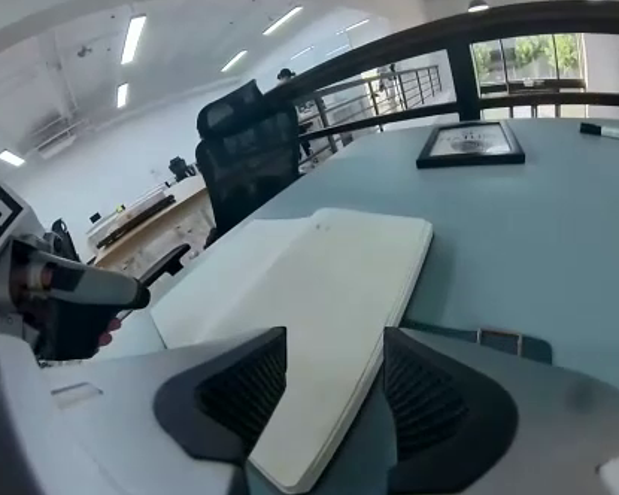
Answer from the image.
| sensor-to-surface at (224, 255) distance | 11.7 inches |
| notebook (x, y) | (309, 291) |
